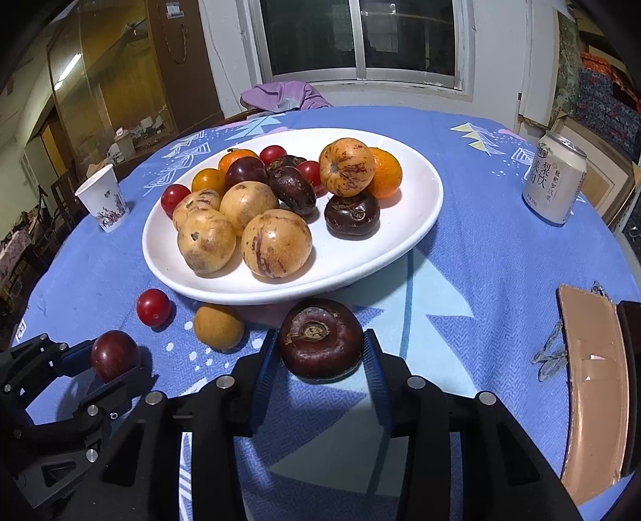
### Which side of the paper cup at (114,209), left or right from the camera's view, is farther from the tan round fruit at (277,239) for a hand to reach in?
left

### Cropping slivers off the image's upper edge, which object is lost sooner, the paper cup at (114,209) or the red cherry tomato at (152,306)?
the paper cup

### Judging sizes from this photo as if everything were the same distance away, would you overestimate or underestimate the size of the tan round fruit at (277,239) relative to the paper cup at (114,209)?
overestimate

### Under the rule 'ignore the tan round fruit at (277,239) unless it is the farther of it and the paper cup at (114,209) from the lens', is the tan round fruit at (277,239) ignored?
yes

### Would taping a card over the left half of the image leave the red cherry tomato at (152,306) mostly uncovered?
no

### Switching this landscape shot to portrait by rotating it 90 degrees to the left, is the red cherry tomato at (152,306) below or above the tan round fruit at (277,239)?
below

